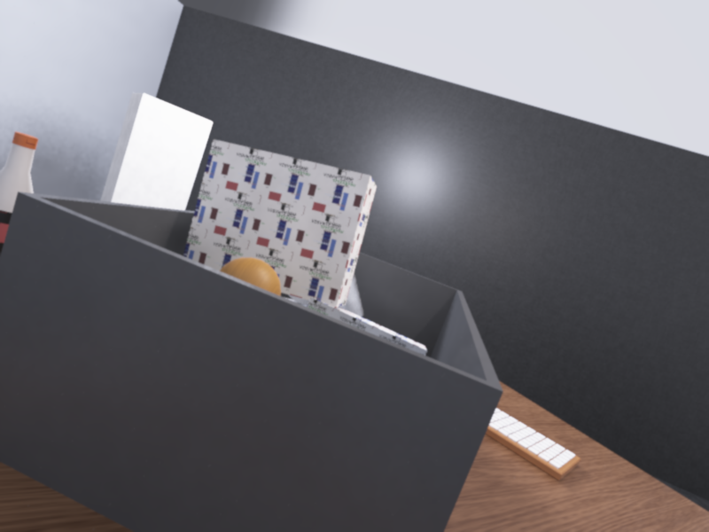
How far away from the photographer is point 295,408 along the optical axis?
1.112ft

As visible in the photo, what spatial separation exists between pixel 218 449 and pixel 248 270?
0.160 meters

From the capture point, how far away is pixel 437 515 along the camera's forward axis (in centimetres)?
32.5

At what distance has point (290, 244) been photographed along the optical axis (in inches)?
22.24

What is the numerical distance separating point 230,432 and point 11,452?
0.652ft

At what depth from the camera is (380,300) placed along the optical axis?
92.0cm

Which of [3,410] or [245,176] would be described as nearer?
[3,410]

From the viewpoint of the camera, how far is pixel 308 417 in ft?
1.107

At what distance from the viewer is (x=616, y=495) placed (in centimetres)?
78.4

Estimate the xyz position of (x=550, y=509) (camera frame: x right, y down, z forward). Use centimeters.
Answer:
(27.6, 34.2, 65.3)

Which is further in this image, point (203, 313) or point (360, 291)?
point (360, 291)

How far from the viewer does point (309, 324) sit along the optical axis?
333 mm

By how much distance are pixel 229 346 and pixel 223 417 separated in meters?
0.054

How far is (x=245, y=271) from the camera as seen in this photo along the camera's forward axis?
0.438 metres

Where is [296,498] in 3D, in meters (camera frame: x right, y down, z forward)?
(-0.043, 0.172, 0.343)

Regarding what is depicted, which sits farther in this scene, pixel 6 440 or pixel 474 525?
pixel 474 525

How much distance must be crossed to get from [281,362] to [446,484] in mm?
143
